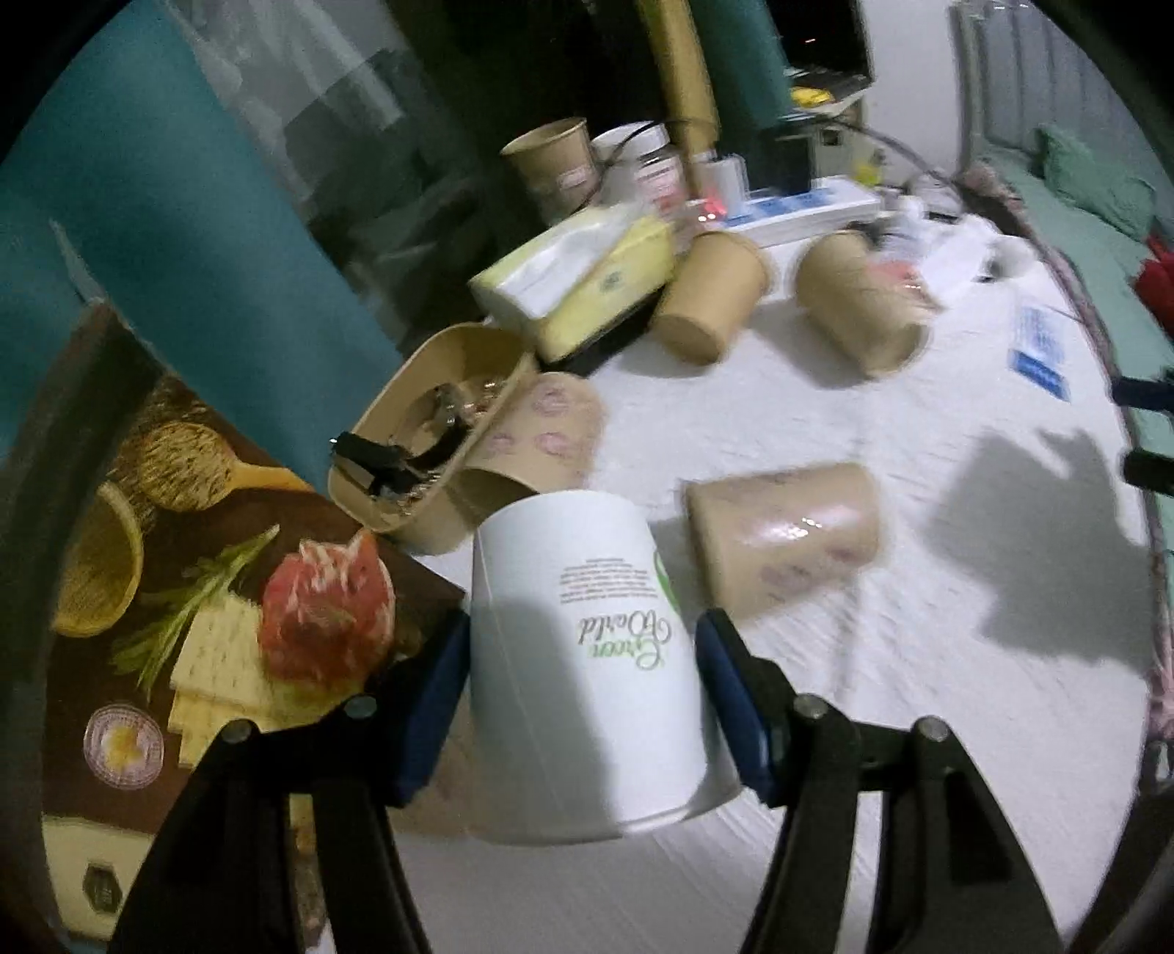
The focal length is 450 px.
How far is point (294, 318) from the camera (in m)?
0.216
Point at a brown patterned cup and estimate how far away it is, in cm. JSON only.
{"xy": [540, 445], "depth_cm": 23.5}
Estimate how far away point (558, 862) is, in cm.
18.0
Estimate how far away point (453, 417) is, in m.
0.318
